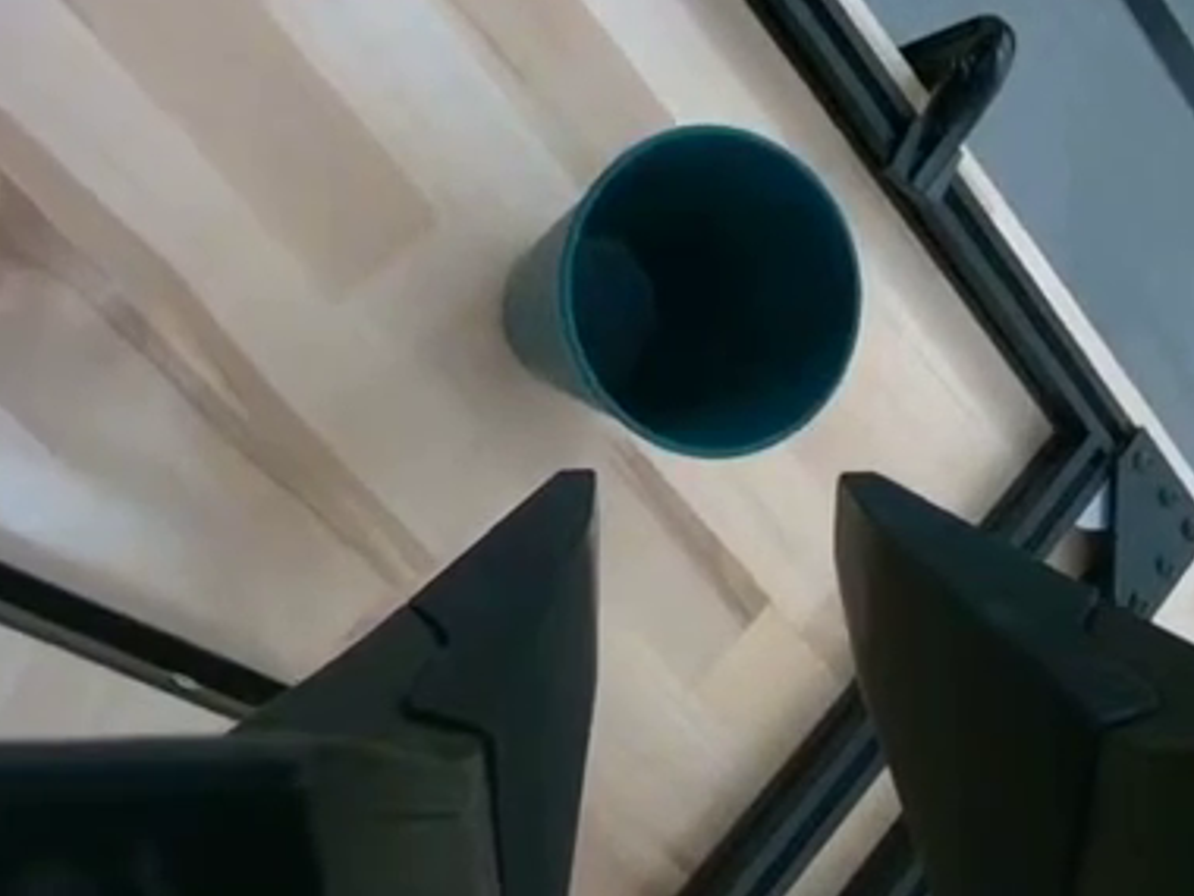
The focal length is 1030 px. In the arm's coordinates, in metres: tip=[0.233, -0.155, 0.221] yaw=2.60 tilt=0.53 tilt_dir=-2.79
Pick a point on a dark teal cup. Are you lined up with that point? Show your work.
Dark teal cup: pixel (714, 293)
Where the gripper would land: (423, 427)
Offset right in the image ≈ 0.086 m
Offset up in the image ≈ 0.043 m
Image right, in the arm's axes = (cos(yaw), sin(yaw)) = (cos(2.60), sin(2.60)) = (-0.857, 0.516)
Image up, in the arm's axes = (-sin(yaw), cos(yaw)) = (-0.516, -0.857)
Move = offset right * image right + offset up * image up = 0.086 * (-0.857, 0.516) + 0.043 * (-0.516, -0.857) = (-0.096, 0.008) m
Goal = tip + move = (0.233, -0.155) + (-0.096, 0.008) = (0.137, -0.147) m
Distance to move = sqrt((-0.096)^2 + 0.008^2) = 0.096 m
Lined up (within 0.02 m)? 0.096 >= 0.02, so no
